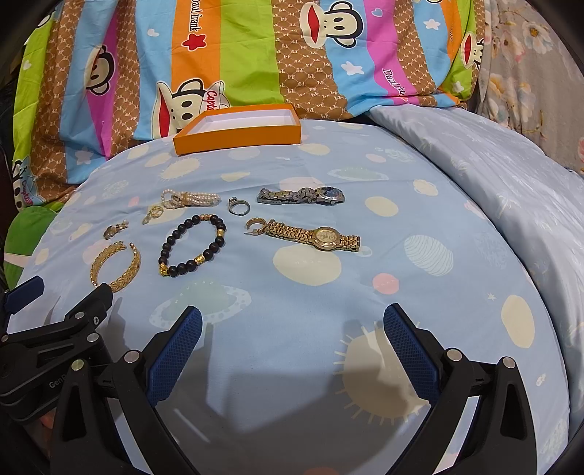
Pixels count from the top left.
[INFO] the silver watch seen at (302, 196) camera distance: 214 mm
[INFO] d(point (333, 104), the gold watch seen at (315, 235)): 409 mm
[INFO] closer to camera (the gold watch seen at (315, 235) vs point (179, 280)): Point (179, 280)
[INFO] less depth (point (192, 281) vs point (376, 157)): Point (192, 281)
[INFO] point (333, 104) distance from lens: 434 mm
